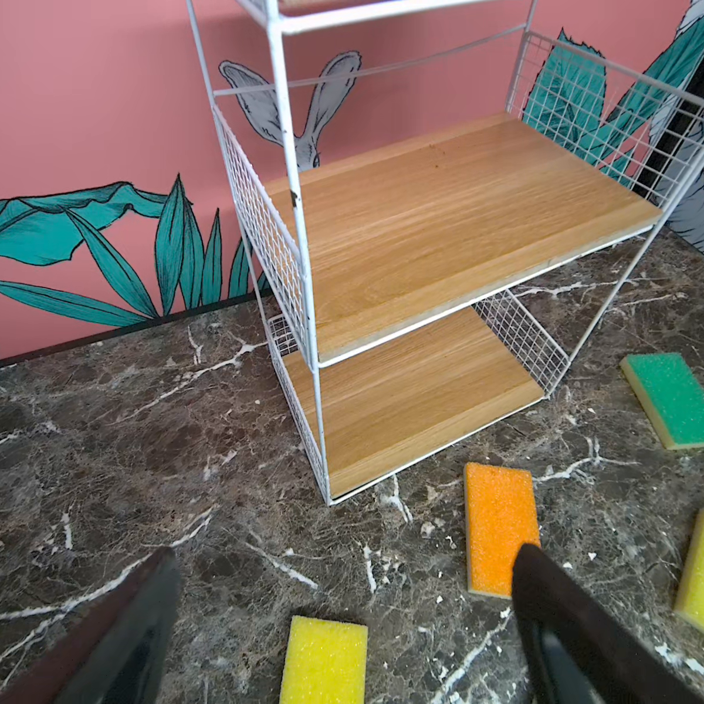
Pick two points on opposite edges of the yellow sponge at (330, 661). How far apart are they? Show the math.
Physical span: about 6.8 cm
Edge pixels: (285, 659), (365, 664)
Span in the image = sqrt((365 - 285)^2 + (664 - 659)^2) = 80 px
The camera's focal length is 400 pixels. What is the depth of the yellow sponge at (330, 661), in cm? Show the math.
Distance = focal length * physical span / span in the image = 400 * 6.8 / 80 = 34.0 cm
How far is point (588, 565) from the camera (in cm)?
39.3
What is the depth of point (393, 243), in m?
0.301
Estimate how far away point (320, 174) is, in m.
0.359
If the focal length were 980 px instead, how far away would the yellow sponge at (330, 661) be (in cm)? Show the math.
Distance = focal length * physical span / span in the image = 980 * 6.8 / 80 = 83.3 cm
